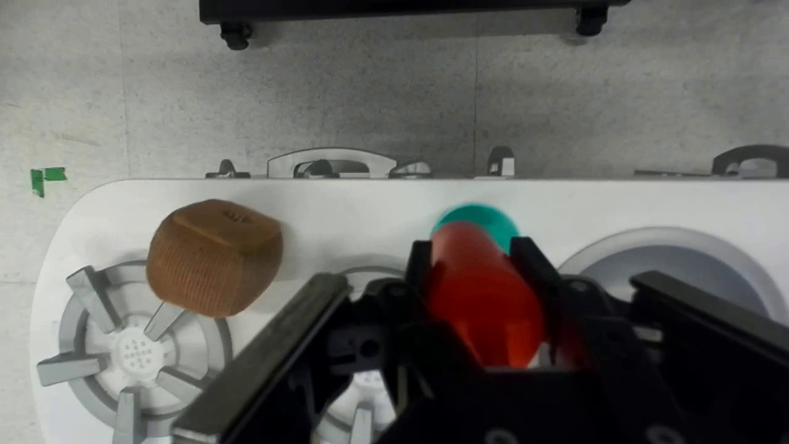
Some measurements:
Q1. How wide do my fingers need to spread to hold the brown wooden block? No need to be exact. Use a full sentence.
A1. The estimated width of the brown wooden block is 3 inches.

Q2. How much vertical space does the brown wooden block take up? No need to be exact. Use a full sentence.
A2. As it sits, the brown wooden block is 3 inches tall.

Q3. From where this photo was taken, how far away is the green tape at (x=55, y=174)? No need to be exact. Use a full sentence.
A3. The depth of the green tape at (x=55, y=174) is 33 inches.

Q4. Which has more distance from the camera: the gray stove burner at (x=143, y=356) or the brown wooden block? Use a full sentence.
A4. For the brown wooden block versus the gray stove burner at (x=143, y=356), the deeper object is the gray stove burner.

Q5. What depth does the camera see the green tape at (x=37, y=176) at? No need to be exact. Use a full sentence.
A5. The distance between the camera and the green tape at (x=37, y=176) comes out to 33 inches.

